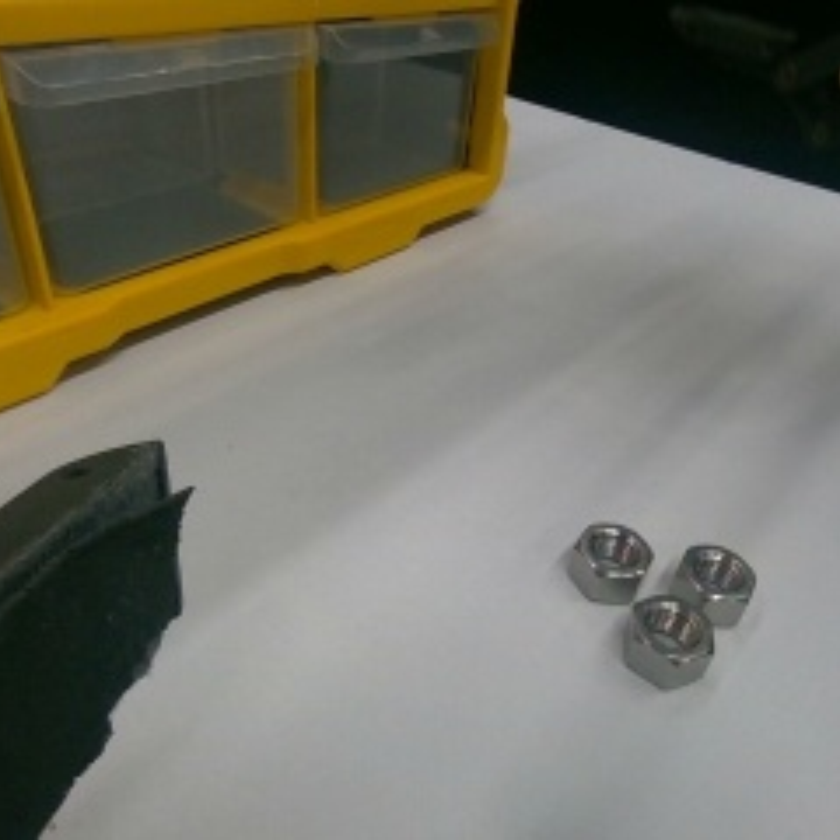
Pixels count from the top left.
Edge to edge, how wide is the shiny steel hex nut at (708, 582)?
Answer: Close to 0.8 inches.
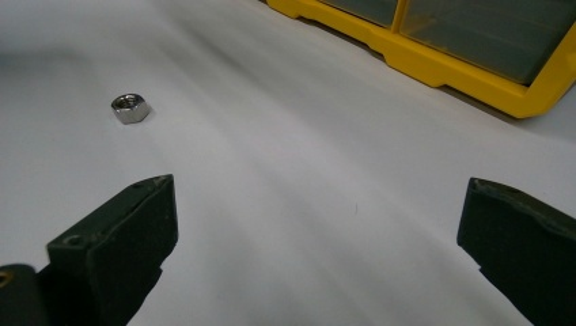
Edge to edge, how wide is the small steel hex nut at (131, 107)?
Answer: Close to 0.9 inches.
